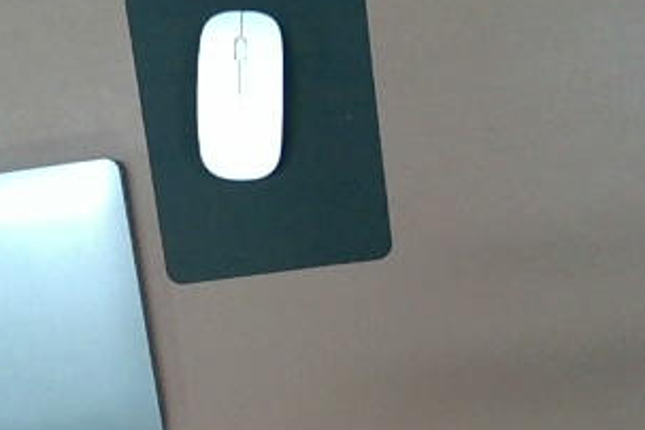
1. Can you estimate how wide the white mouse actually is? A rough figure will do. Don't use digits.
six centimetres
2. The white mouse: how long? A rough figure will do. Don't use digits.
eleven centimetres
